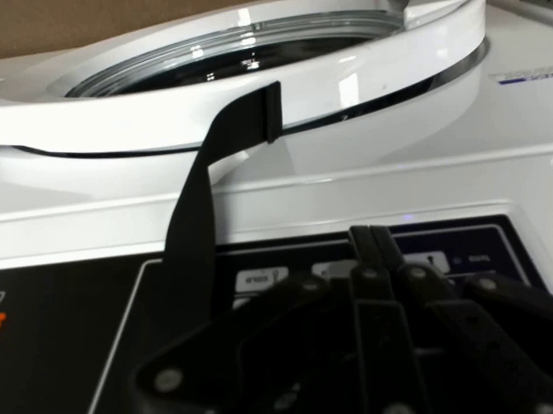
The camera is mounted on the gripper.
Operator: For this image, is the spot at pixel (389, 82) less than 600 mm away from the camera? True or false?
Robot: true
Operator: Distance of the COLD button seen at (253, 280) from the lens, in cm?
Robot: 19.0 cm
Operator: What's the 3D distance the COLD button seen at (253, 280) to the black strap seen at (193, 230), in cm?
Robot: 4.3 cm
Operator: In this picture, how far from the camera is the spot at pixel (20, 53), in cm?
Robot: 108.6 cm
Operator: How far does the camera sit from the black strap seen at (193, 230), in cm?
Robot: 21.1 cm
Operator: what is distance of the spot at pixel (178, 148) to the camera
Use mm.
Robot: 317 mm
